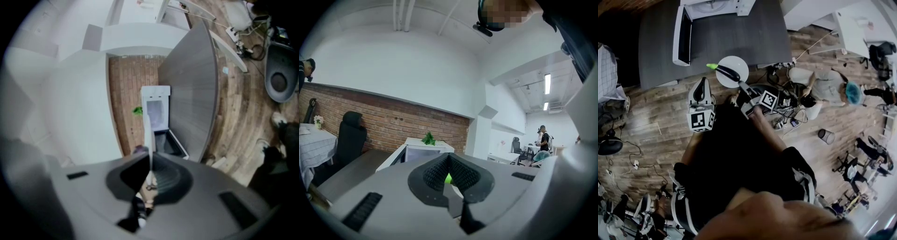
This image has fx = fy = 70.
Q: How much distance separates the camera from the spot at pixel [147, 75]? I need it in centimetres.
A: 84.1
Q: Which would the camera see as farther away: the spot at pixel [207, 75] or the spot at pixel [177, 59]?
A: spot at pixel [177, 59]
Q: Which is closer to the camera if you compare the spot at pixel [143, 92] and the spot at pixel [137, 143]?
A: spot at pixel [143, 92]
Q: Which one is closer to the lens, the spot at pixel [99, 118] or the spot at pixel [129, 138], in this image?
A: spot at pixel [99, 118]
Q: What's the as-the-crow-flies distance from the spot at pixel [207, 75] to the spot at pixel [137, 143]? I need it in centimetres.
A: 117.2
